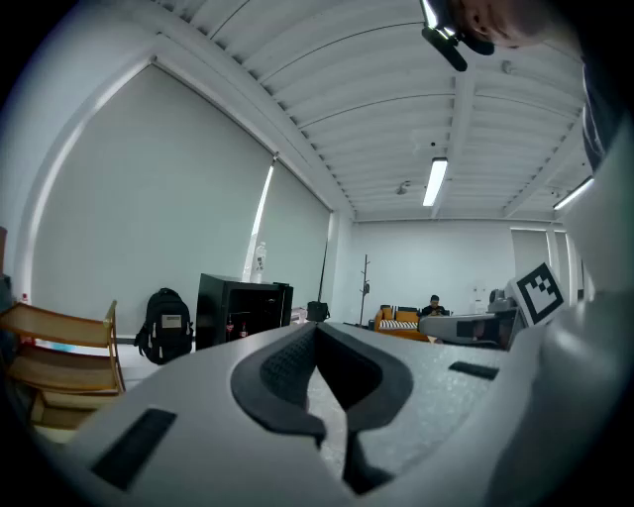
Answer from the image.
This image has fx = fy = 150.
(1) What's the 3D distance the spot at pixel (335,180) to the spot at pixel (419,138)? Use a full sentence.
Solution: In the real scene, the spot at pixel (335,180) and the spot at pixel (419,138) are separated by 1.54 m, point to point.
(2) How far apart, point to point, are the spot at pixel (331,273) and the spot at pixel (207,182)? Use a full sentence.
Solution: distance from the spot at pixel (331,273) to the spot at pixel (207,182) is roughly 2.45 m
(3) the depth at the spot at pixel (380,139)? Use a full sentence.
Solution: The camera's distance to the spot at pixel (380,139) comes out to 1.57 m.
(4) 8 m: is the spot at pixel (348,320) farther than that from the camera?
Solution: No.
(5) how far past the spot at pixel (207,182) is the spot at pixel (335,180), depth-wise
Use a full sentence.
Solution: How much farther the spot at pixel (335,180) is than the spot at pixel (207,182) from the camera: 1.57 m.
